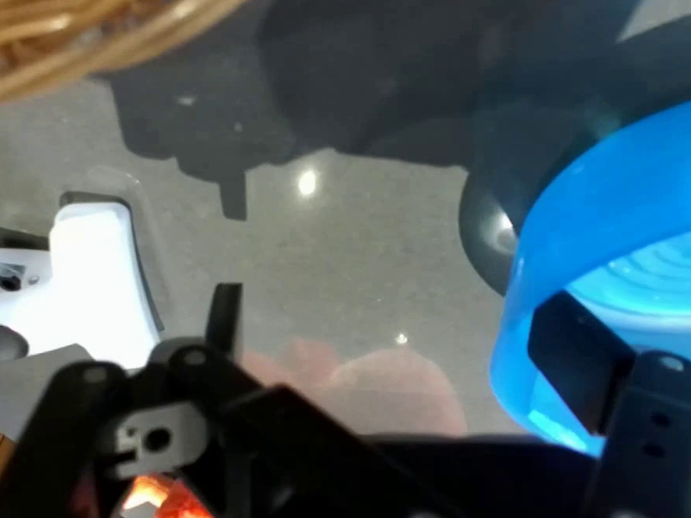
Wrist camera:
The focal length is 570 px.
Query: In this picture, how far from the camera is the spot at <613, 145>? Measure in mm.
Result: 144mm, roughly.
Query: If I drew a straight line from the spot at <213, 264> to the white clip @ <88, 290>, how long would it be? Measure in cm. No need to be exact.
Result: Around 5cm.
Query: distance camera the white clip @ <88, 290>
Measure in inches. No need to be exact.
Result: 8in, roughly.
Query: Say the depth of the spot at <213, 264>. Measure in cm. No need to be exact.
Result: Close to 21cm.
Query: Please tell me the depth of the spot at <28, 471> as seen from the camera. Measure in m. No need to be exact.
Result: The spot at <28, 471> sits about 0.08m away.
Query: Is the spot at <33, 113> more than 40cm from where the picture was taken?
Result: no
